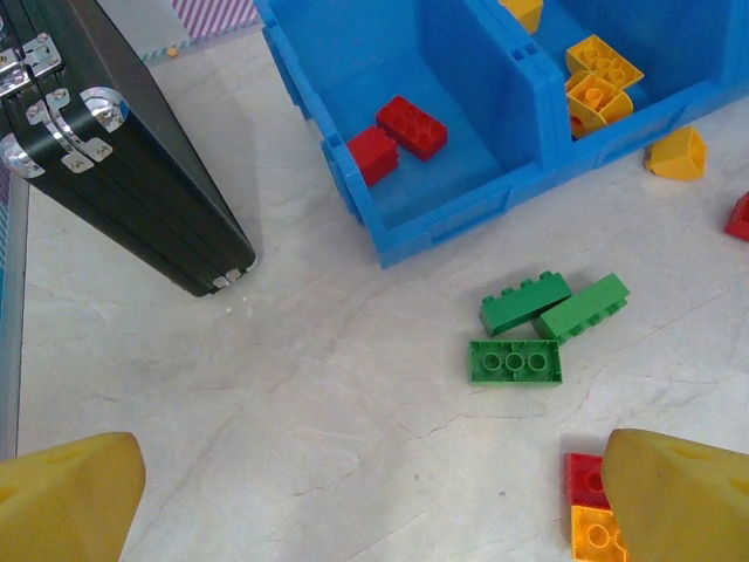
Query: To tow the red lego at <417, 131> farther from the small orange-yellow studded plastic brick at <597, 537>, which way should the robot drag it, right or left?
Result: Left
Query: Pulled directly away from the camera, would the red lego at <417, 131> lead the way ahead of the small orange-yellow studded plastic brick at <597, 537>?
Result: Yes
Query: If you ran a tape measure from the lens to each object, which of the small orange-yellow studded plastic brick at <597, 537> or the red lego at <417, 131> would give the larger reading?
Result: The red lego
